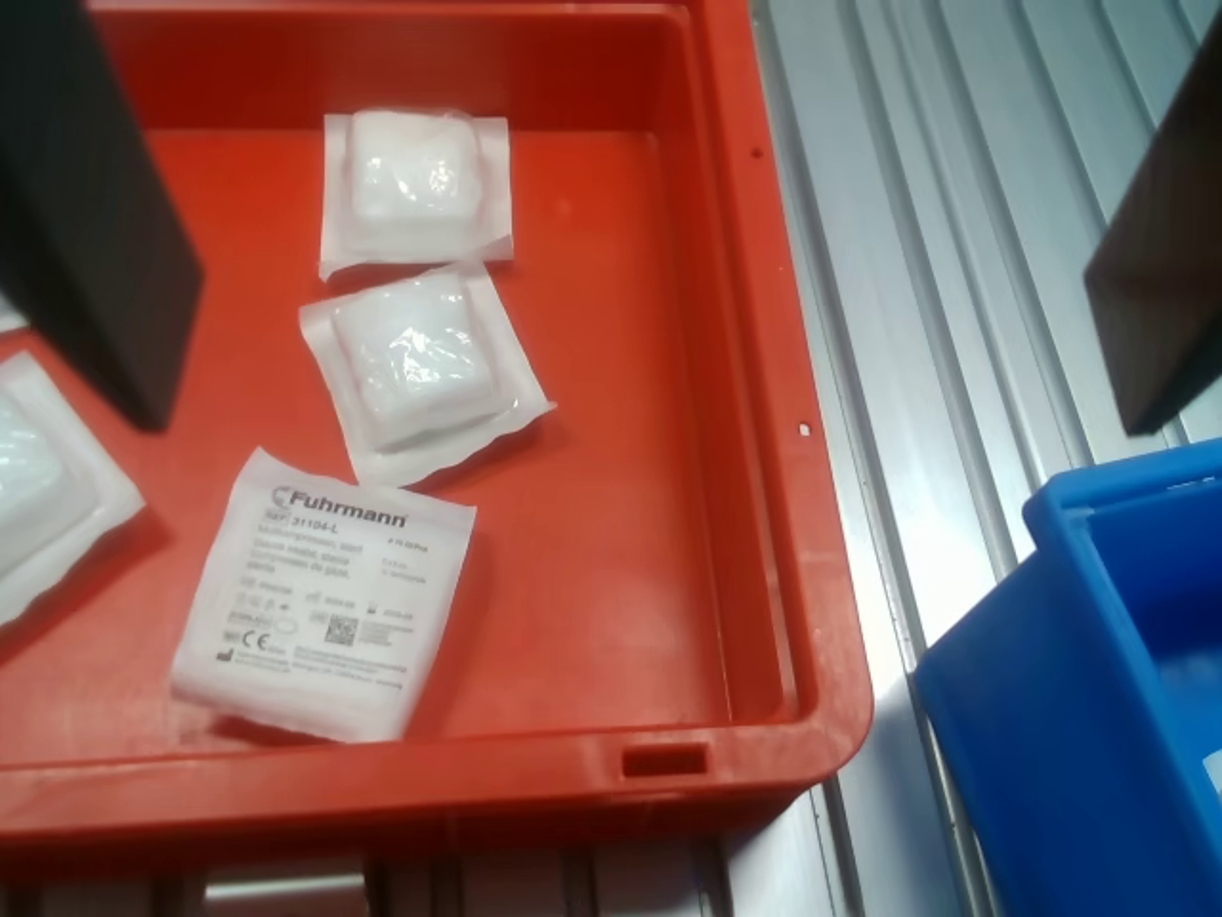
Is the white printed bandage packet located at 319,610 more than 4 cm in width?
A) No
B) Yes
B
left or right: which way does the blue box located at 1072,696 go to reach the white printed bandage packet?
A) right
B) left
B
